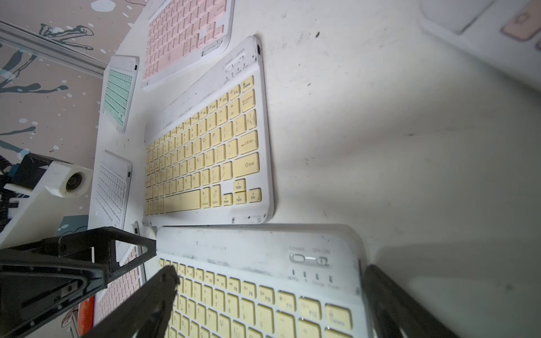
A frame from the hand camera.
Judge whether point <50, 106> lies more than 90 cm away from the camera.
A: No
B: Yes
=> A
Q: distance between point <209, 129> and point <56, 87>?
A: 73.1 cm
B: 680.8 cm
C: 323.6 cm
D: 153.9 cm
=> A
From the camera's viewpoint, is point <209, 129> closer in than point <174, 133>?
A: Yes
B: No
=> A
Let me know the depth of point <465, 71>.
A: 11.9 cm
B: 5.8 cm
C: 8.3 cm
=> C
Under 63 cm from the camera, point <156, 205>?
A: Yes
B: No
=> A
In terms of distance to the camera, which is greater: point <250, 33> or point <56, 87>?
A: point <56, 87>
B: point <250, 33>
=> A
